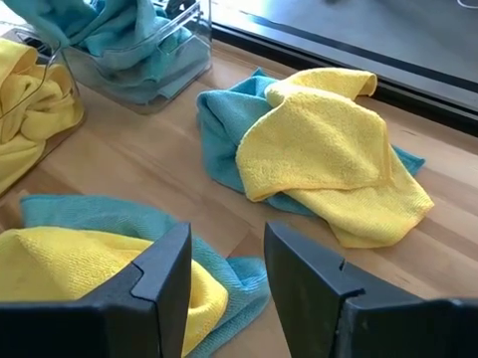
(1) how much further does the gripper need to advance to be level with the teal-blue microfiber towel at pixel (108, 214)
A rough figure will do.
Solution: Around 19 cm.
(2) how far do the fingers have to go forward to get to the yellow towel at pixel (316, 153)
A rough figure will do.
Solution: Around 19 cm.
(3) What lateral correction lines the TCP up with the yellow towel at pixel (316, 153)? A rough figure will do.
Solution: Right by 9 cm.
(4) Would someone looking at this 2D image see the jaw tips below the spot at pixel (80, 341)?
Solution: No.
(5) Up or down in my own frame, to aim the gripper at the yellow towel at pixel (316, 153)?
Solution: Down.
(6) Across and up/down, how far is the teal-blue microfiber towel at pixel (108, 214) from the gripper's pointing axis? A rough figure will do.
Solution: Left by 10 cm; down by 9 cm.
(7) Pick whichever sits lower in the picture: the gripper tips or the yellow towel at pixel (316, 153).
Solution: The gripper tips.
